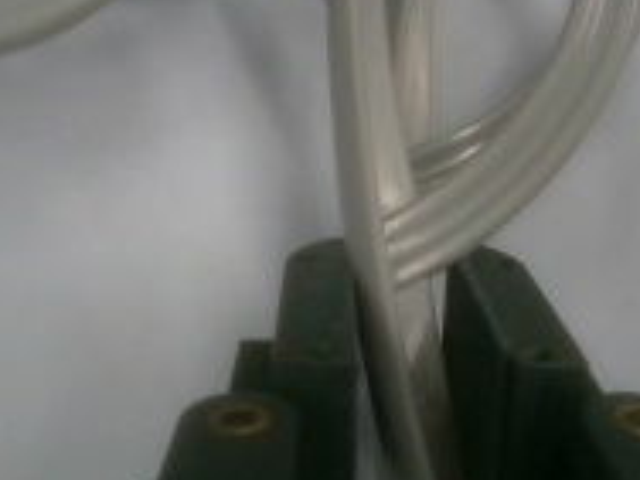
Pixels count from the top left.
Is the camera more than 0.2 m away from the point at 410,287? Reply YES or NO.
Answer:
NO
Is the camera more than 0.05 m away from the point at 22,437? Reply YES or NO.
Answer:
YES
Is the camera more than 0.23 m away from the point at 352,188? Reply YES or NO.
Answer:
NO
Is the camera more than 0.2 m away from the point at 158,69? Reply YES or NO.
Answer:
NO
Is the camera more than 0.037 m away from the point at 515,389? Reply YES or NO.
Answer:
YES
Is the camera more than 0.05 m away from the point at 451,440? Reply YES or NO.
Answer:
YES
